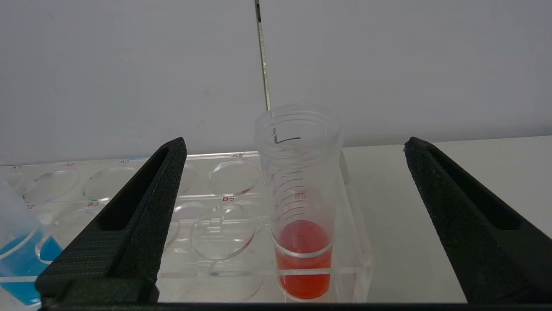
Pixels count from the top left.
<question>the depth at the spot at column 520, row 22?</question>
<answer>0.228 m.</answer>
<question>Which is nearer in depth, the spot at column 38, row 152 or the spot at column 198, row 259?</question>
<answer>The spot at column 198, row 259.</answer>
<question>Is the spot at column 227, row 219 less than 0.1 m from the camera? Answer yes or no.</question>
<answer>No.</answer>
